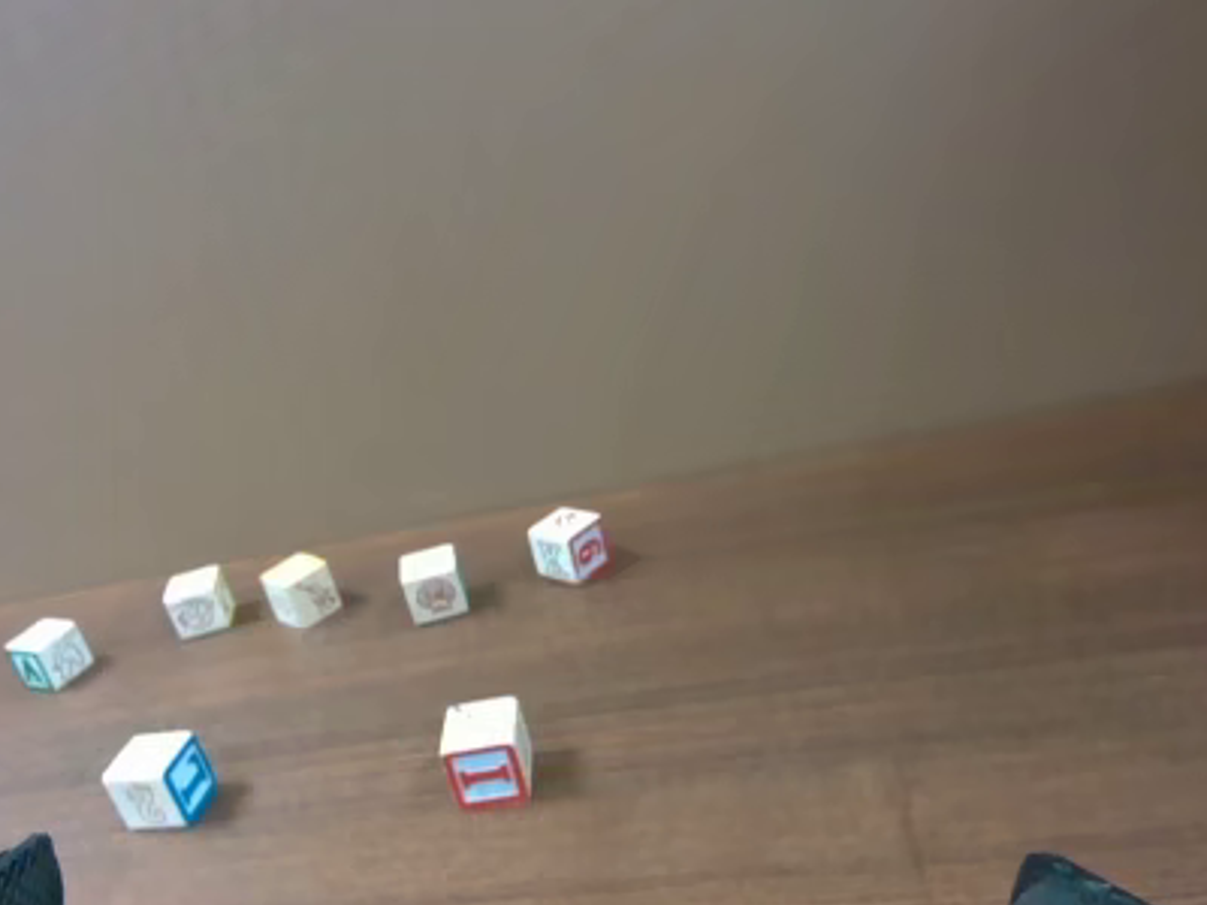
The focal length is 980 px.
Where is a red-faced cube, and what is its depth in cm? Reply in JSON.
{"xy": [565, 538], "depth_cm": 52.1}
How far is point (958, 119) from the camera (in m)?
0.519
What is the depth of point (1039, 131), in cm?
51.9
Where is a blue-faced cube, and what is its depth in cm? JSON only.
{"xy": [164, 782], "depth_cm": 40.8}
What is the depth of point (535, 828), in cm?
37.1
